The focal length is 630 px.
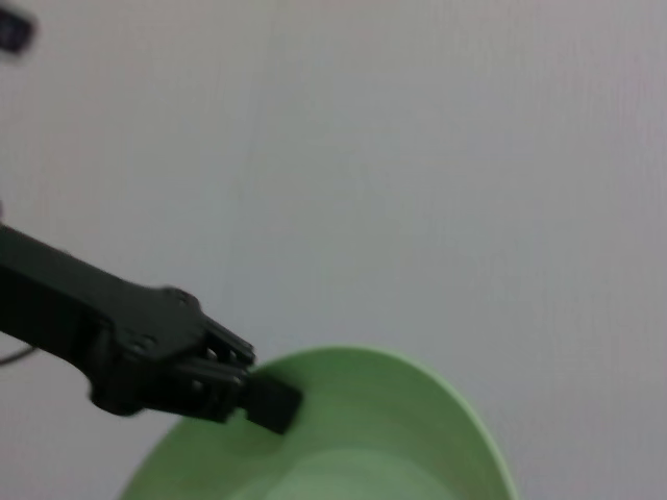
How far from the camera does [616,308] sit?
0.460 metres

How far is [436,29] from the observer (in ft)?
1.835

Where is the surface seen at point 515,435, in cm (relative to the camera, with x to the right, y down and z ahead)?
(12.9, 13.6, 46.9)

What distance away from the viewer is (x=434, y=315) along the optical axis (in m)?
0.516

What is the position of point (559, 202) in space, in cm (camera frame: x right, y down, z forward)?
(16.9, -3.8, 49.0)

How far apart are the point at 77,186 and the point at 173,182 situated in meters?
0.130

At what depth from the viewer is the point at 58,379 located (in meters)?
0.634

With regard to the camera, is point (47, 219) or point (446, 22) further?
point (47, 219)

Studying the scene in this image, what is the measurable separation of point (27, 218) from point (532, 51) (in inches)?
22.87

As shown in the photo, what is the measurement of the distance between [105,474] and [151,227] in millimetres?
245

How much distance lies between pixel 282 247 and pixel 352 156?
0.354ft

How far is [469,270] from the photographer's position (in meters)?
0.513

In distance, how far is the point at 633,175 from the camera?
0.467 metres

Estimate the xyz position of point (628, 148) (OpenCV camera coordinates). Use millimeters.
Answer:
(213, -76, 471)

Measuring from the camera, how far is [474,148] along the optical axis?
0.529m

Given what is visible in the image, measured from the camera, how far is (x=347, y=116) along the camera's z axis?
0.598 meters

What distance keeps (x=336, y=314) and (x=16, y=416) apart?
0.353 metres

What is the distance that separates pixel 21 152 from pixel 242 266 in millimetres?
362

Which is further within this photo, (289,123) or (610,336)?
(289,123)

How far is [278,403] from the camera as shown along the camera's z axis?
1.149 feet

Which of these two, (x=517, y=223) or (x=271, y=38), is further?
(x=271, y=38)
